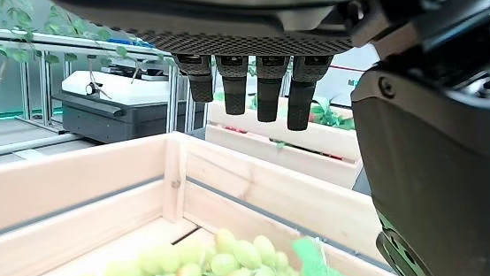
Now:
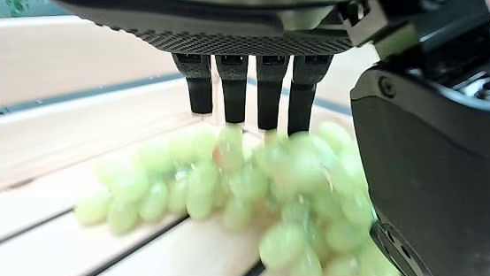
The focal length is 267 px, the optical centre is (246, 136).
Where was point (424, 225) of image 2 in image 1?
on the gripper
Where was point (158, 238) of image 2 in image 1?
out of view
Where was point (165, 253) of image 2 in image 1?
out of view
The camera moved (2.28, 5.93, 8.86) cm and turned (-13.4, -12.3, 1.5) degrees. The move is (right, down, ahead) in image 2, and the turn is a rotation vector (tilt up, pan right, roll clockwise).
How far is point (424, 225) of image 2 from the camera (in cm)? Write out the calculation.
Same point in image 1: it moves with the camera, so can't triangulate
Estimated depth ≈ 7.0 cm
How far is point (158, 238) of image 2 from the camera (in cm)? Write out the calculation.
Same point in image 1: out of view, so can't triangulate
Estimated depth ≈ 18.1 cm
